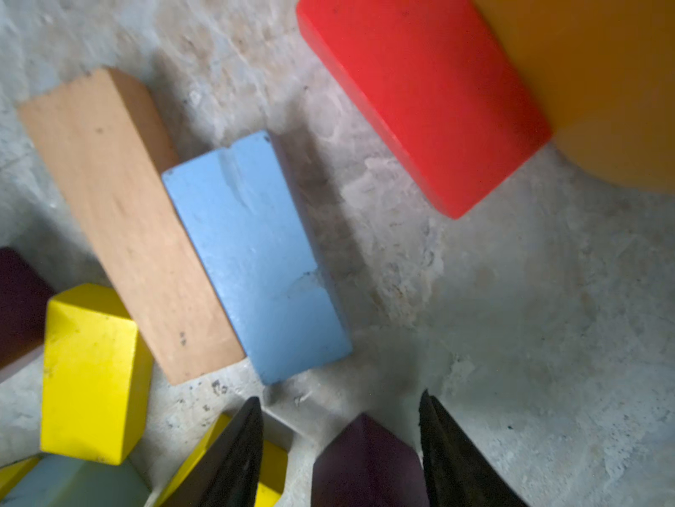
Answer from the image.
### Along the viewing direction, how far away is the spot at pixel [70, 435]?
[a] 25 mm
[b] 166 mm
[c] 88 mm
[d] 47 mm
[c]

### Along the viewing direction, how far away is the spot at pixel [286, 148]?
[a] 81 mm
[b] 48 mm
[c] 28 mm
[a]

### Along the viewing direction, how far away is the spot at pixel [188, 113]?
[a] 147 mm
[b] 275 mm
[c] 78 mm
[c]

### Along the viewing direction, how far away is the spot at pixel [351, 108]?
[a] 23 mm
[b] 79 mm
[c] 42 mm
[b]

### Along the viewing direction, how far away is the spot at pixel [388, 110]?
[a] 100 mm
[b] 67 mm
[b]

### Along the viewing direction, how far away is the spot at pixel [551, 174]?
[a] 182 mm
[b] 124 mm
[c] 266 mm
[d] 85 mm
[d]

